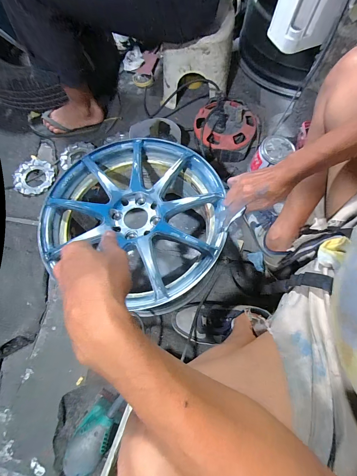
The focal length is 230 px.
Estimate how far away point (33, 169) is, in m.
0.809
